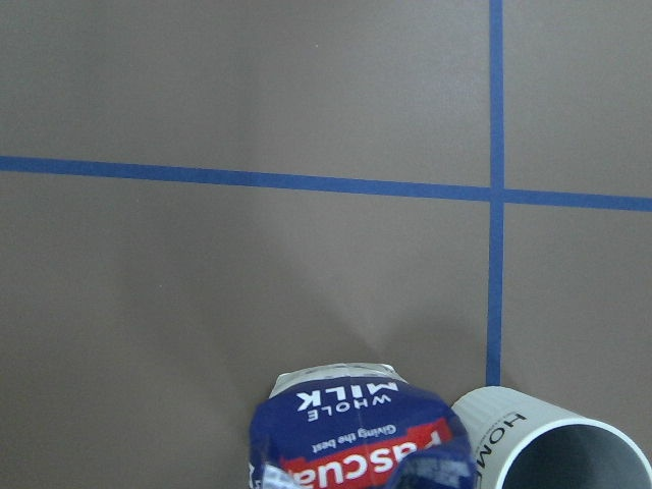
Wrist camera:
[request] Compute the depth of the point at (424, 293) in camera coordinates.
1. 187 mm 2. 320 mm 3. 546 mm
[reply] 2
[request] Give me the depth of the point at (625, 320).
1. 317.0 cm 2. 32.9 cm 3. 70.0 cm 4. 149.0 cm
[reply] 2
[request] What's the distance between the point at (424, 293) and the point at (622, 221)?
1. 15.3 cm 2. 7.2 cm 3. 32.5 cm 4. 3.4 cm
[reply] 1
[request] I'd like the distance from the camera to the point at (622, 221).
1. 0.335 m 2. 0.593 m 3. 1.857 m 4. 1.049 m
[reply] 1
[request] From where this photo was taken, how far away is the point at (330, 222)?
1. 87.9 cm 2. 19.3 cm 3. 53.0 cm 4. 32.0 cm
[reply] 4
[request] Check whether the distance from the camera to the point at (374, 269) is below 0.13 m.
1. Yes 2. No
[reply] 2
